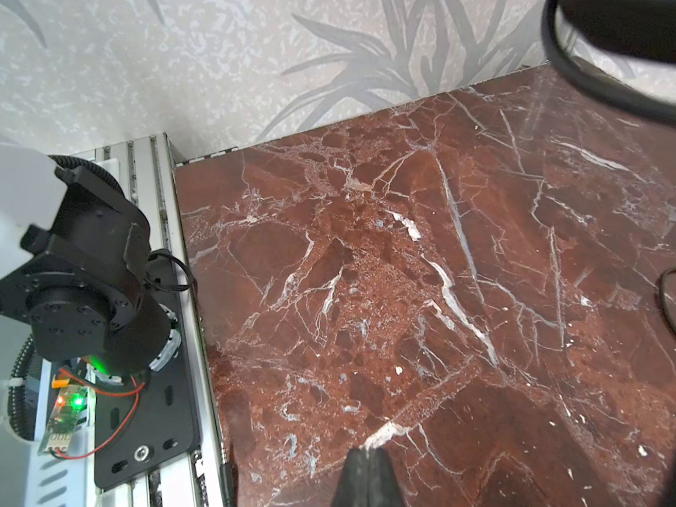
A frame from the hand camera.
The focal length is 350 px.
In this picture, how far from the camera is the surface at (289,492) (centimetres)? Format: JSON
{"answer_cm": 24.9}
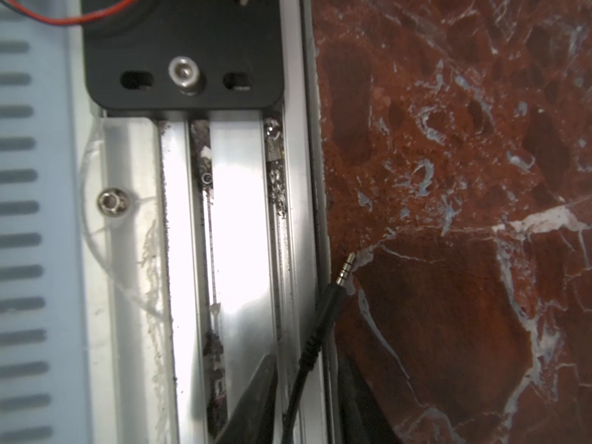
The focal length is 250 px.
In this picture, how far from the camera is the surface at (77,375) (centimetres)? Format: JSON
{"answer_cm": 9.5}
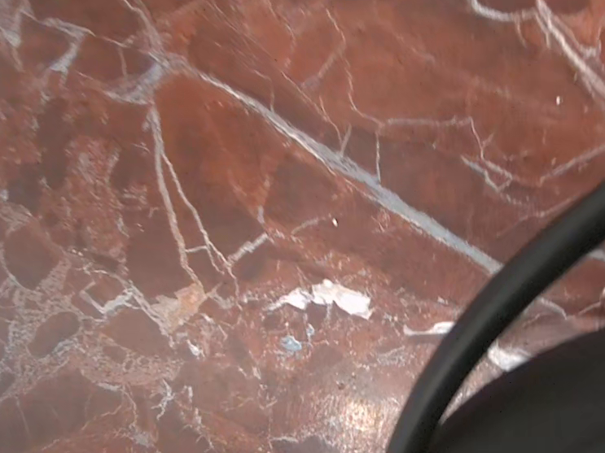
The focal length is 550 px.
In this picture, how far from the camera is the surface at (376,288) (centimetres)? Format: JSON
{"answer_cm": 27.1}
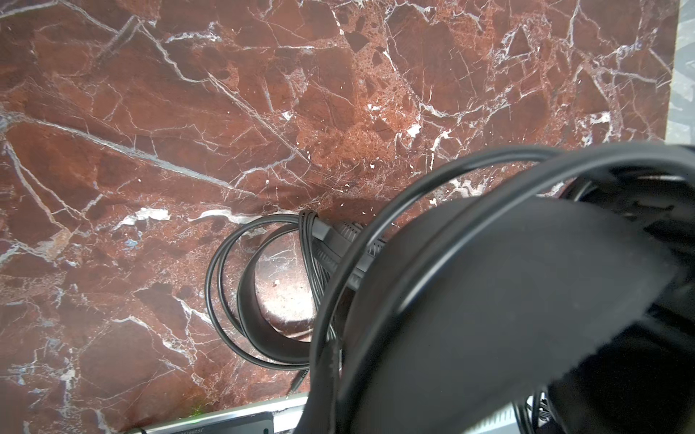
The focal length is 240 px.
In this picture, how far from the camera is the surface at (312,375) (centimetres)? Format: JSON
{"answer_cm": 7.1}
